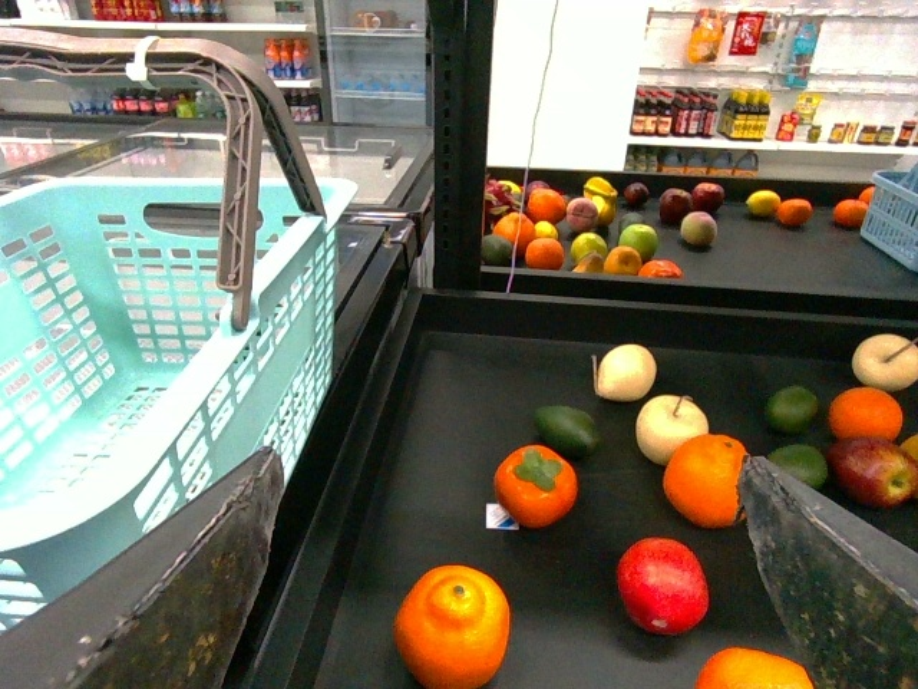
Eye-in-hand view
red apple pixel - 661,586
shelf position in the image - 429,418
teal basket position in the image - 128,361
